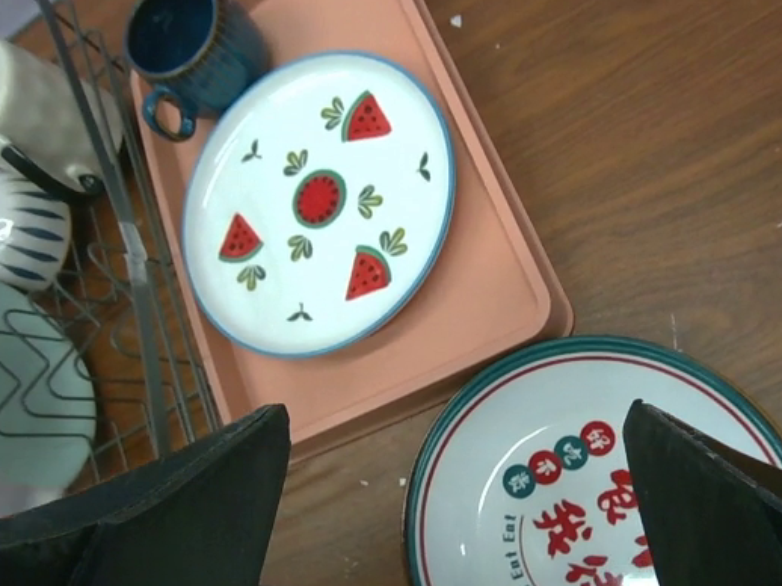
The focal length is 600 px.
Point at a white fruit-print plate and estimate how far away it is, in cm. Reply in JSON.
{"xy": [322, 189], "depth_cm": 39.3}
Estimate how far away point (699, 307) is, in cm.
32.7
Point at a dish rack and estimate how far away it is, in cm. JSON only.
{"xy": [113, 302], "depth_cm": 48.4}
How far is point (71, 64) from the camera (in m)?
0.380
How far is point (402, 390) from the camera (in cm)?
34.2
